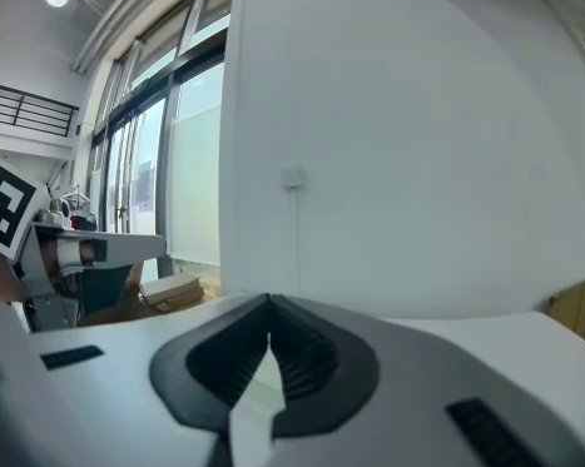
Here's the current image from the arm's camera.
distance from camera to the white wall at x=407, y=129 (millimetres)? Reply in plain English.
Looking through the camera, the white wall at x=407, y=129 is about 563 millimetres away.
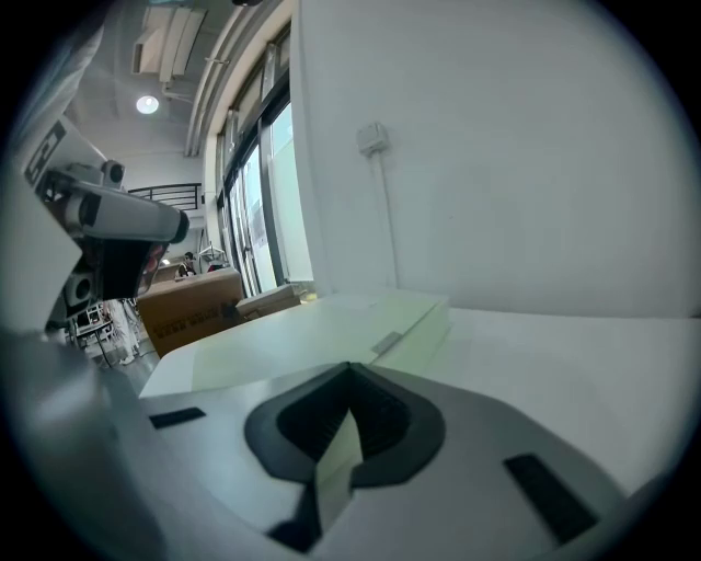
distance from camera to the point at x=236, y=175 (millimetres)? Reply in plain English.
Looking through the camera, the point at x=236, y=175 is about 1963 millimetres away.
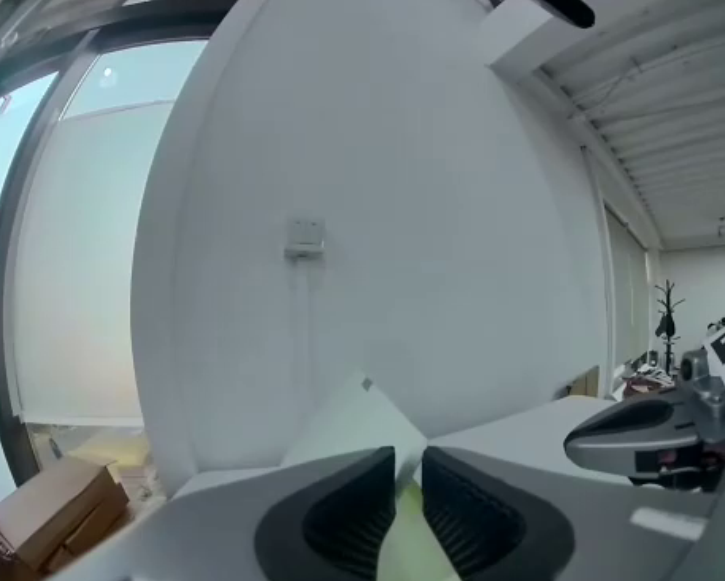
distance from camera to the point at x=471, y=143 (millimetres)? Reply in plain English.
Looking through the camera, the point at x=471, y=143 is about 793 millimetres away.
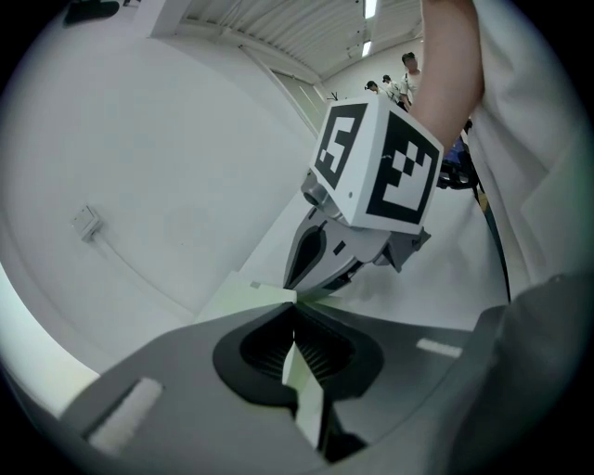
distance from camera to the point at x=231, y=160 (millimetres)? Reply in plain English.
Looking through the camera, the point at x=231, y=160 is about 591 millimetres away.
